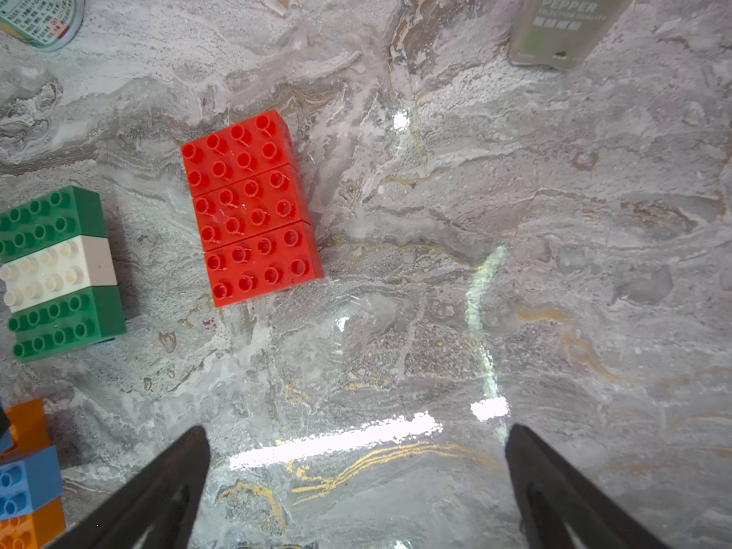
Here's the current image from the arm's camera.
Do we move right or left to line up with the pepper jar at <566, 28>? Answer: right
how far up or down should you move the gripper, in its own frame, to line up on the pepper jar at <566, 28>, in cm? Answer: up: 12.0 cm
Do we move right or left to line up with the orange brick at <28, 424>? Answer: left
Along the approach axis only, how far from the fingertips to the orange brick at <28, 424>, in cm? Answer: about 9.5 cm
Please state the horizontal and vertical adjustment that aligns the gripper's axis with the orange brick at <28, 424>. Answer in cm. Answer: left: 24.9 cm, down: 11.5 cm
